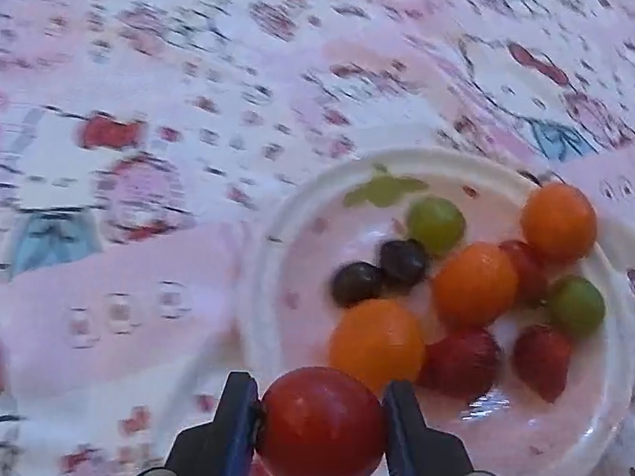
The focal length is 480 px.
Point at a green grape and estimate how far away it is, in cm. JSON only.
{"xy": [434, 221], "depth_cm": 23.9}
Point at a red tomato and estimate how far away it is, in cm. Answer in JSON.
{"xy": [324, 422], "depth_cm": 10.4}
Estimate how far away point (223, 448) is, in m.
0.089
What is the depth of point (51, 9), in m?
0.325
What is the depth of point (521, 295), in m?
0.232
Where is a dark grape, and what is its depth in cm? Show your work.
Pixel: (355, 280)
Edges: (330, 291), (382, 273)
Size in the image = √((382 − 330)² + (291 − 273)²) = 55 px
Physical size ≈ 2.6 cm
Distance = focal length × physical size ÷ size in the image = 480 × 2.6 ÷ 55 = 22.7 cm
